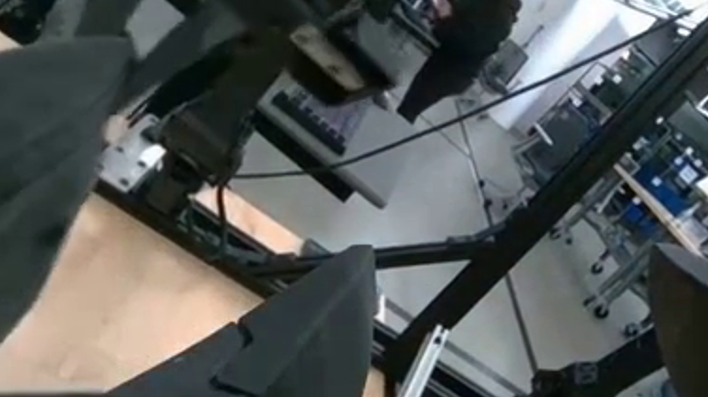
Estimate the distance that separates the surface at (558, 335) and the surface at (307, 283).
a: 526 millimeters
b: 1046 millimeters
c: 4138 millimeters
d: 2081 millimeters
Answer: c
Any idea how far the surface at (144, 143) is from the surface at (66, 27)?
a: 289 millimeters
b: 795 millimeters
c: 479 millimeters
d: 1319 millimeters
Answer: d
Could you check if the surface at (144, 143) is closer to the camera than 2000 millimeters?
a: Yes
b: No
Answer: a
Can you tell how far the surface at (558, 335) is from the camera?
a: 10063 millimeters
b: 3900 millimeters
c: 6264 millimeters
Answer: b
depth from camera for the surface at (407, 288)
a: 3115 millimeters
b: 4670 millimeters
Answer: a
